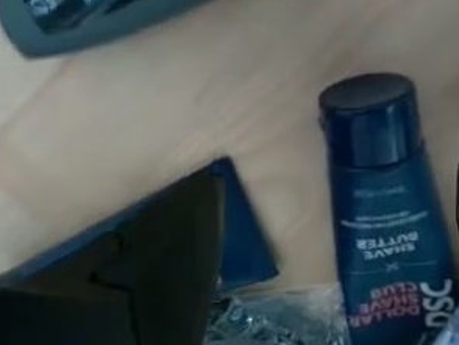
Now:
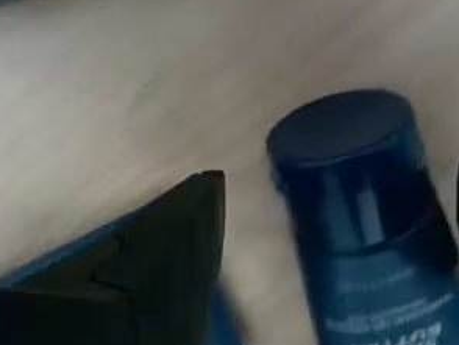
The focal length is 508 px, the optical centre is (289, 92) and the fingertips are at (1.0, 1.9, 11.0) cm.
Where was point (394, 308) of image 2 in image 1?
[387, 215]
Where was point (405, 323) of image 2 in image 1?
[394, 226]
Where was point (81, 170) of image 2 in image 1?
[167, 141]
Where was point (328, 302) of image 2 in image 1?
[344, 204]
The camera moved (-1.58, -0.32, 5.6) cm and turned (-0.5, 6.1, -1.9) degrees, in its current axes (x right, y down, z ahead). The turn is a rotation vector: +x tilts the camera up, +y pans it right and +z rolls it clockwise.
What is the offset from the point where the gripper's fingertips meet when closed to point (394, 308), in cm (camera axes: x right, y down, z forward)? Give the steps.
In image 1: (387, 215)
Lens distortion: small
With the camera's turn undone = (387, 215) rotated by (0.5, -6.1, 1.9) degrees = (328, 211)
Shift in y = 211 - 308 = -97 px
Pixels from centre = 211 - 92 = 119 px
Depth = (focal length * move down - pixels from centre * move ahead) / shift = (508 * (-0.32) - 119 * 5.6) / (-97) = (-162.56 - 666.4) / (-97) = -828.96 / (-97) = 8.5 cm
Right of the camera = (x - centre x) * depth / focal length = (394 - 289) * 8.5 / 508 = 1.8 cm
Down from the camera = (y - centre y) * depth / focal length = (308 - 92) * 8.5 / 508 = 3.6 cm
From the fingertips = (right, down, depth) - fingertips = (1.8, 3.6, 8.5) - (1.0, 1.9, 11.0) = (0.8, 1.7, -2.5) cm
Between the fingers? maybe
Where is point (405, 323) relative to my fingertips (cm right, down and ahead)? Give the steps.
In image 1: (394, 226)
Lens distortion: small
With the camera's turn undone = (394, 226) rotated by (0.5, -6.1, 1.9) degrees = (334, 222)
Shift in y = 222 - 323 = -101 px
Pixels from centre = 222 - 92 = 130 px
Depth = (focal length * move down - pixels from centre * move ahead) / shift = (508 * (-0.32) - 130 * 5.6) / (-101) = (-162.56 - 728) / (-101) = -890.56 / (-101) = 8.8 cm
Right of the camera = (x - centre x) * depth / focal length = (405 - 289) * 8.8 / 508 = 2.0 cm
Down from the camera = (y - centre y) * depth / focal length = (323 - 92) * 8.8 / 508 = 4.0 cm
From the fingertips = (right, down, depth) - fingertips = (2.0, 4.0, 8.8) - (1.0, 1.9, 11.0) = (1.0, 2.1, -2.2) cm
Between the fingers? maybe
